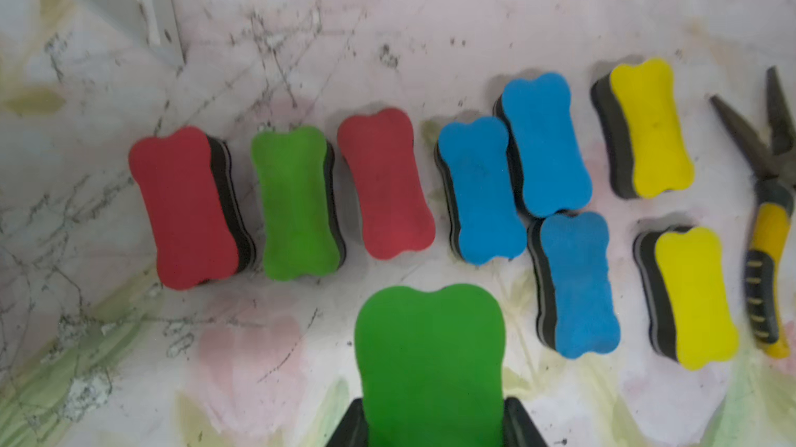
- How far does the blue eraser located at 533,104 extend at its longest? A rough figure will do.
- I'd say 0.07 meters.
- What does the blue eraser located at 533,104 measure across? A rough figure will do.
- Just about 0.04 meters.
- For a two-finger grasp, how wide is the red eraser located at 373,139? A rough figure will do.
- Just about 0.03 meters.
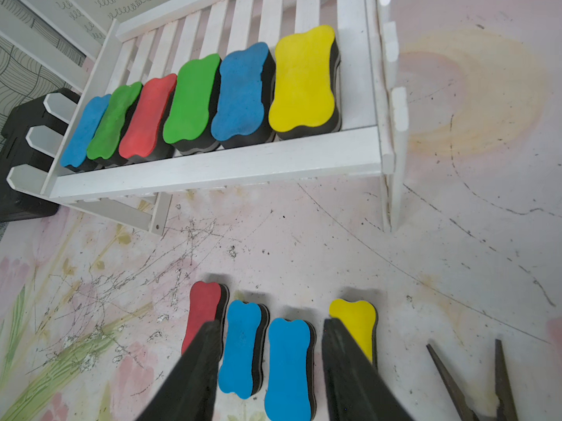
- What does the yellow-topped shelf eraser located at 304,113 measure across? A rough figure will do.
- Just about 0.04 meters.
